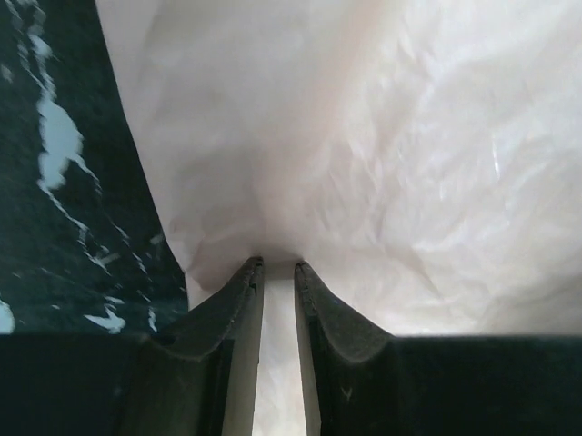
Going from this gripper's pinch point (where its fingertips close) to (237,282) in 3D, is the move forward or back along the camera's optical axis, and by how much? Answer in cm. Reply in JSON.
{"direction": "back", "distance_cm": 3.4}

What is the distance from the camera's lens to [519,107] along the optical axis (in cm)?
13.0

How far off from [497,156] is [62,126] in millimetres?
140

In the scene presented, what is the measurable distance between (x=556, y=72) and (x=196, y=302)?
0.148 meters

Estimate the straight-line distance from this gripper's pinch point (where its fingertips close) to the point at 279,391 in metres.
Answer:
0.057

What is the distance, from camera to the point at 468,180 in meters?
0.137

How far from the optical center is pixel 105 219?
12.9 centimetres

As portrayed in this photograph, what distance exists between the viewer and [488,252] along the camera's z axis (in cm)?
15.2

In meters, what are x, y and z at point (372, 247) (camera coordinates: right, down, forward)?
(0.030, 0.011, 0.147)

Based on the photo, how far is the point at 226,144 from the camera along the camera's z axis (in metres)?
0.120

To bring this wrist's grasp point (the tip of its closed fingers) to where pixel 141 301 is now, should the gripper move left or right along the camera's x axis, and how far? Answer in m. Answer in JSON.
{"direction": "left", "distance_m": 0.051}

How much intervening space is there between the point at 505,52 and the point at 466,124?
0.024 m

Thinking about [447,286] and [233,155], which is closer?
[233,155]

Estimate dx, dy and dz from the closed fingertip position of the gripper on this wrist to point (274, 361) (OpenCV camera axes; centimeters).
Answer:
(-0.1, 4.0, 1.1)

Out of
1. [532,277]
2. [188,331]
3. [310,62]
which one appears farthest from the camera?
[532,277]

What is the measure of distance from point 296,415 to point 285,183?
0.343ft

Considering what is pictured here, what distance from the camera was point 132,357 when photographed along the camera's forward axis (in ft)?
0.116

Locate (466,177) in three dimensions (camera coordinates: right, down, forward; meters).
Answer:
(0.061, -0.014, 0.137)

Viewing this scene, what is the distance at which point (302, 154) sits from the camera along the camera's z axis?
127 mm

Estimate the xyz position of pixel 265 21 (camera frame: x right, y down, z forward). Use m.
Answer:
(-0.007, -0.053, 0.107)

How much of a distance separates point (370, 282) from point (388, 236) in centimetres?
2.2

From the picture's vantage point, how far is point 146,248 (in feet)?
0.450

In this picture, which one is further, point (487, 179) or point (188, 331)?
point (487, 179)

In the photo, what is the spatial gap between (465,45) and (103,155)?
114mm

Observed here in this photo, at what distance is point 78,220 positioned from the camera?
127mm

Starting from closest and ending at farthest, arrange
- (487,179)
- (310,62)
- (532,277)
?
1. (310,62)
2. (487,179)
3. (532,277)

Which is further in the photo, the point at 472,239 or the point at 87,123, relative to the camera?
the point at 472,239
